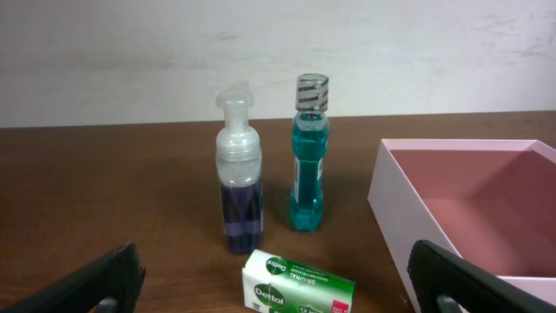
**Question:** How wide is the mouthwash bottle at (309, 125), so I know how far to open the claw?
**Answer:** 0.033m

